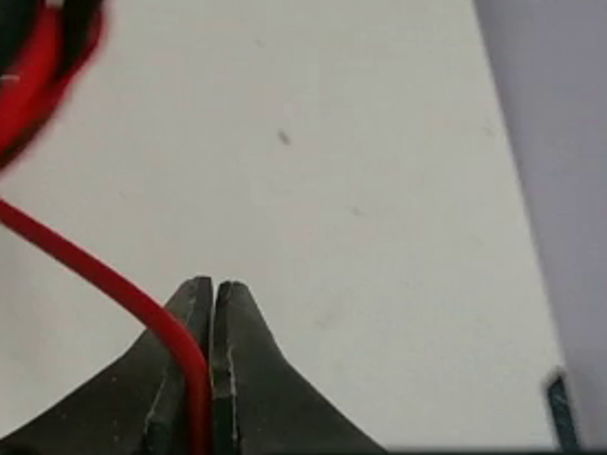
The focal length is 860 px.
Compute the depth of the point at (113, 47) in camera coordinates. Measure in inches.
Around 16.4 in
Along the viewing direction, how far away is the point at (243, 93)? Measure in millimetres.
Around 474 mm
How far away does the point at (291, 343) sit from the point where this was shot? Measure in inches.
Around 19.6 in
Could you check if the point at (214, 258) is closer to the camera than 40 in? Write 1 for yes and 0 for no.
1
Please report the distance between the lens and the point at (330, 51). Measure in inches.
Around 20.6 in
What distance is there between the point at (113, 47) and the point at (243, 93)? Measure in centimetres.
Around 8.4 cm
